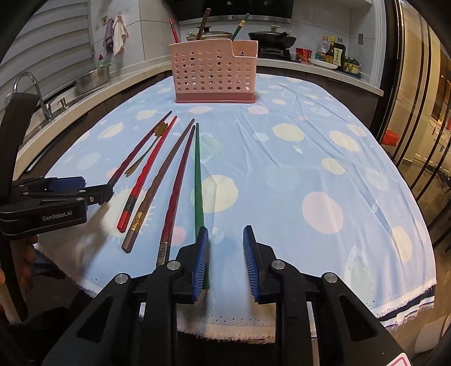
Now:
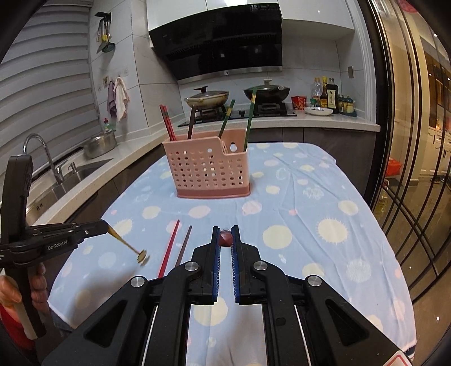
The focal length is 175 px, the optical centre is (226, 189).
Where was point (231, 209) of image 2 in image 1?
[236, 109]
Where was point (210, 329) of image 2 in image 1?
[215, 216]
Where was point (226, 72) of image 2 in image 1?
[231, 17]
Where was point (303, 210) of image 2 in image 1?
[312, 119]
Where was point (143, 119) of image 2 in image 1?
[140, 54]
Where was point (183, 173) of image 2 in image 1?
[186, 74]
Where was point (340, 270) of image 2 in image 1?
[359, 172]
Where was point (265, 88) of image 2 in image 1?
[272, 33]
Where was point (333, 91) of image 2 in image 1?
[340, 50]
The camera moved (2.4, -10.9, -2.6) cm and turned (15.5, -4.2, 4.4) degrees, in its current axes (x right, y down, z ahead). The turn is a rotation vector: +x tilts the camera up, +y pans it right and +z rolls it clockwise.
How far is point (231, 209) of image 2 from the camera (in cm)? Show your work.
Same point in image 1: (236, 109)
Lens distortion: too large to triangulate
Depth by eye: about 36.5 cm
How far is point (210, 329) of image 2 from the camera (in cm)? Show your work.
Same point in image 1: (215, 216)
Lens distortion: too large to triangulate
Depth by eye: about 16.3 cm
